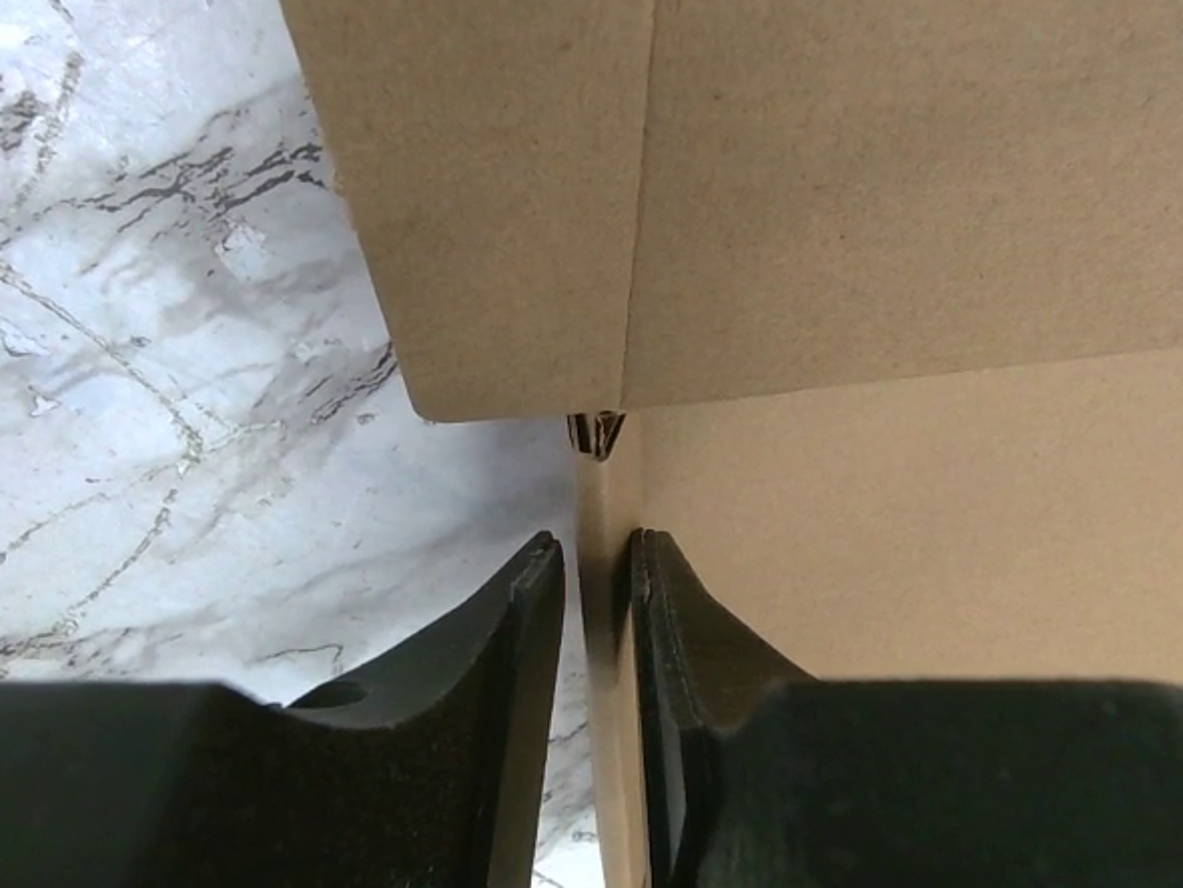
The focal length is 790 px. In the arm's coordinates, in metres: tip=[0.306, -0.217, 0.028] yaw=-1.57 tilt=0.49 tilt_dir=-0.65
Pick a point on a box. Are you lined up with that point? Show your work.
Box: at (875, 259)
Where the gripper would land: (597, 549)
Gap right in the image ≈ 0.028 m
Gap up in the image ≈ 0.061 m
Image right, in the arm's axes = (cos(yaw), sin(yaw)) = (cos(-1.57), sin(-1.57)) = (0.001, -1.000)
Image up, in the arm's axes = (-sin(yaw), cos(yaw)) = (1.000, 0.001)
Move = gap right × image right + gap up × image up = 0.028 × (0.001, -1.000) + 0.061 × (1.000, 0.001) = (0.061, -0.028) m
Target = tip + move = (0.306, -0.217) + (0.061, -0.028) = (0.367, -0.245) m
Distance to move = √(0.061² + (-0.028)²) = 0.067 m
Lined up (within 0.02 m)? 0.067 ≥ 0.02, so no
